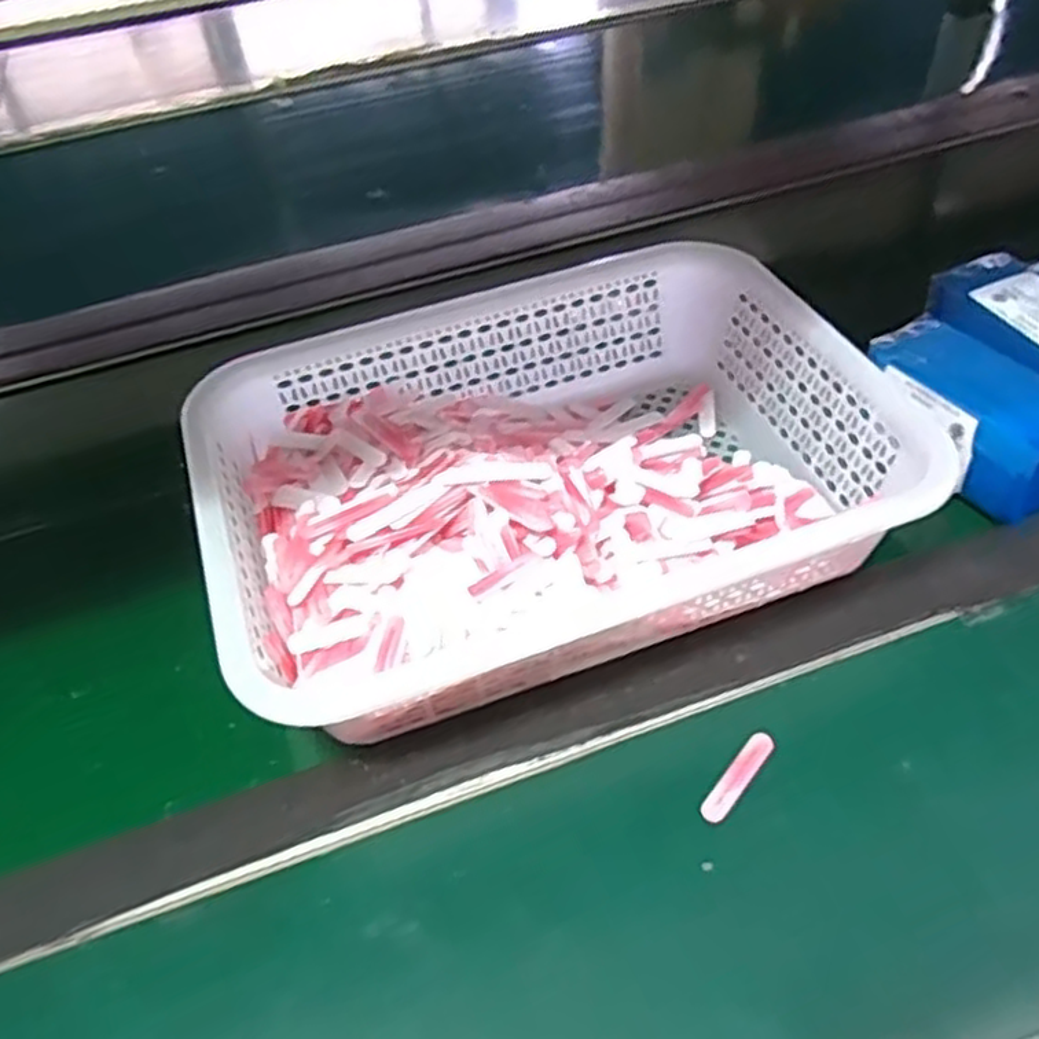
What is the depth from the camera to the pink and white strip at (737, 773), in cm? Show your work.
Edges: (769, 734), (705, 822)
Real span parallel to the image plane ≈ 4.9 cm
Span in the image = √((769 - 705)² + (822 - 734)²) = 109 px
Focal length ≈ 900 px
Distance from the camera = focal length × real span / span in the image = 900 × 4.9 / 109 = 40.5 cm
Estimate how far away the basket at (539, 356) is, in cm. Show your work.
Edges: (212, 642), (948, 434)
Real span parallel to the image plane ≈ 43.0 cm
Span in the image = √((948 - 212)² + (642 - 434)²) = 765 px
Distance from the camera = focal length × real span / span in the image = 900 × 43.0 / 765 = 50.6 cm
